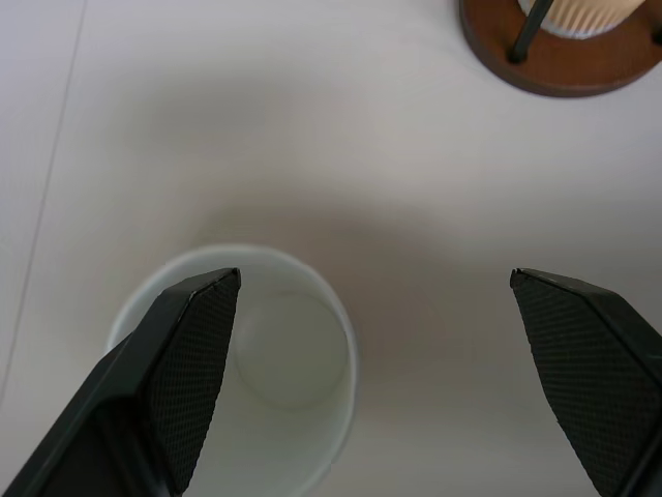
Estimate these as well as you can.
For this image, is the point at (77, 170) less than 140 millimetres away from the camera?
No

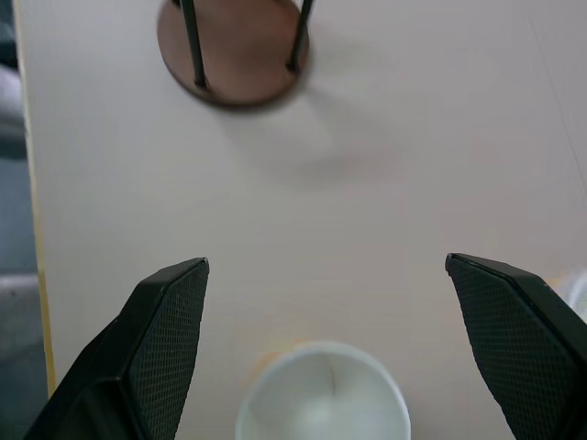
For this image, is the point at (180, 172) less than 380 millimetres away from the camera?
Yes

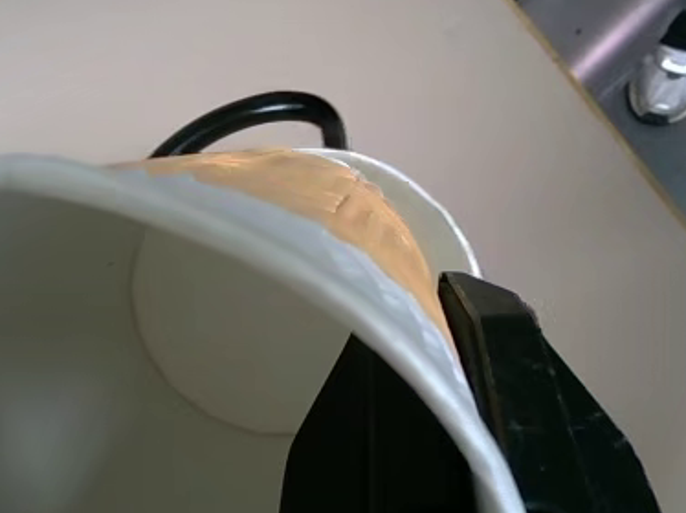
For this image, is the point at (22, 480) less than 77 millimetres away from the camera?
No

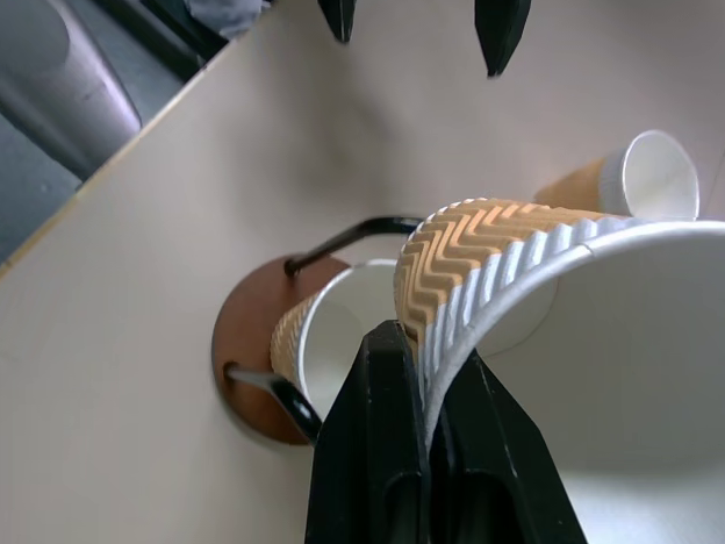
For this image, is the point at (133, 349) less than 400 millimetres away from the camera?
Yes

